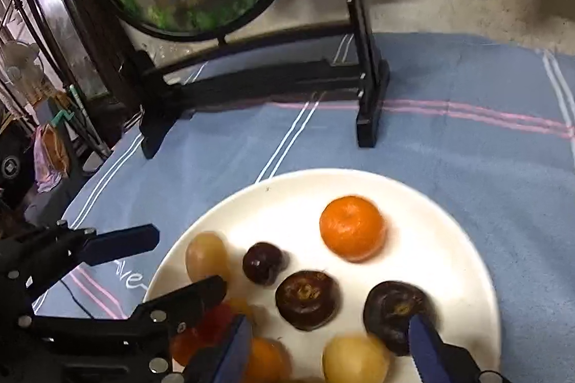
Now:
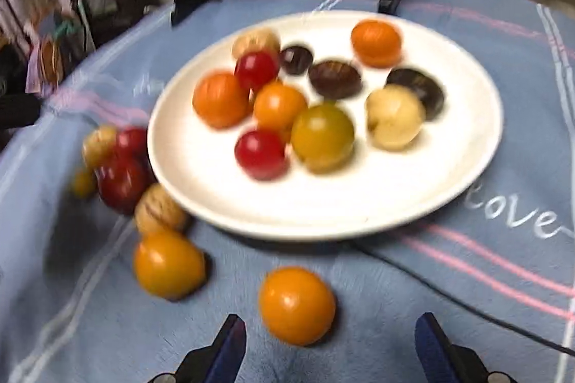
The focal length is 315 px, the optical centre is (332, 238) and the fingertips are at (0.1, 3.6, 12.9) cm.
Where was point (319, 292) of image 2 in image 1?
out of view
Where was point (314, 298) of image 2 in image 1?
out of view
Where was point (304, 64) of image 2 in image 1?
[274, 268]
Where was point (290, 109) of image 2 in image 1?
[263, 370]
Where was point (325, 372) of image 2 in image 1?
out of view
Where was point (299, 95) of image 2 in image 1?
[270, 348]
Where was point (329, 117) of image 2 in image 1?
out of view
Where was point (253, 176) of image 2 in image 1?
out of view
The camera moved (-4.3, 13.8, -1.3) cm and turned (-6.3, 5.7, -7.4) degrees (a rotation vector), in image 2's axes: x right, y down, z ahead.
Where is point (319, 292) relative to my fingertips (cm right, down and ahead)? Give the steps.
Match in image 1: out of view, so can't triangulate
Depth ≈ 13.7 cm
Right of the camera = (x - centre x) × depth / focal length = (319 - 332) × 13.7 / 315 = -0.6 cm
Down from the camera = (y - centre y) × depth / focal length = (292 - 238) × 13.7 / 315 = 2.3 cm
Offset = (right, down, depth) - fingertips = (-0.6, 2.3, 13.7) - (0.1, 3.6, 12.9) = (-0.7, -1.3, 0.8) cm
If I closed now, would that point be between the fingertips? maybe
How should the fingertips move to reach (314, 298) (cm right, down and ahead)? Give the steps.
Match in image 1: out of view, so can't triangulate
Depth ≈ 13.5 cm
Right of the camera = (x - centre x) × depth / focal length = (314 - 332) × 13.5 / 315 = -0.8 cm
Down from the camera = (y - centre y) × depth / focal length = (298 - 238) × 13.5 / 315 = 2.6 cm
Offset = (right, down, depth) - fingertips = (-0.8, 2.6, 13.5) - (0.1, 3.6, 12.9) = (-0.9, -1.0, 0.6) cm
If I closed now, would that point be between the fingertips? maybe
